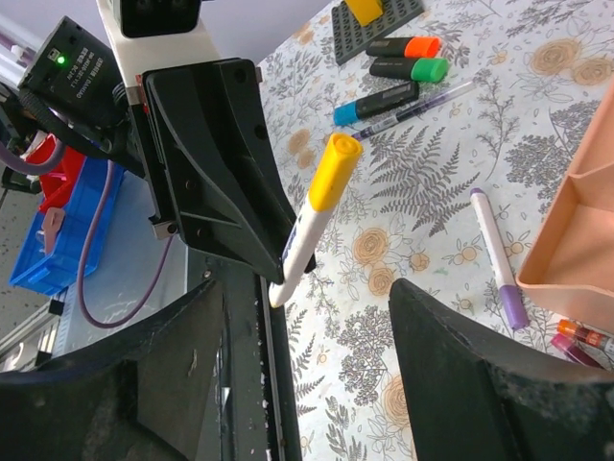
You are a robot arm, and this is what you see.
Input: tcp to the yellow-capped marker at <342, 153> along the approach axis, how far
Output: 2.9 centimeters.
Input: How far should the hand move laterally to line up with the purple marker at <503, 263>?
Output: 14.8 centimeters to the right.
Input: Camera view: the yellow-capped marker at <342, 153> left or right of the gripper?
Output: Right.
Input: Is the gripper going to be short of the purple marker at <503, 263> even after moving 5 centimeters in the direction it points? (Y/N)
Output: Y.
